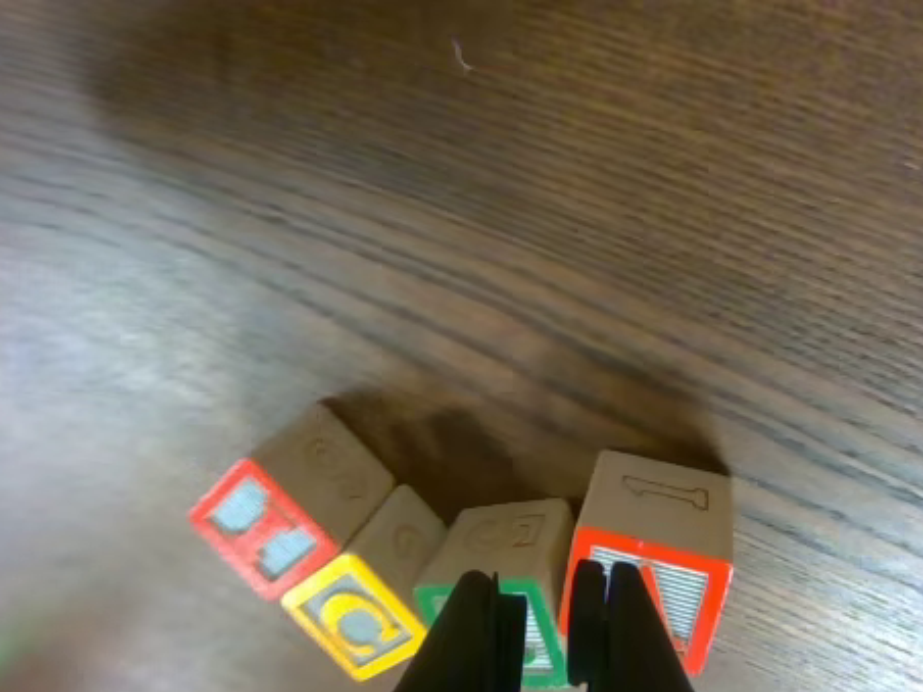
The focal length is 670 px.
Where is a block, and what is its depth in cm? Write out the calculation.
Pixel: (656, 523)
Edges: (574, 534), (730, 582)
Apparent size = √((730 − 574)² + (582 − 534)²) = 163 px
Real size ≈ 3.0 cm
Distance = focal length × real size / apparent size = 670 × 3.0 / 163 = 12.3 cm
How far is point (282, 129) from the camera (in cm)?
14.7
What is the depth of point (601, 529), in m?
0.128
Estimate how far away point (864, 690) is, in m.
0.158
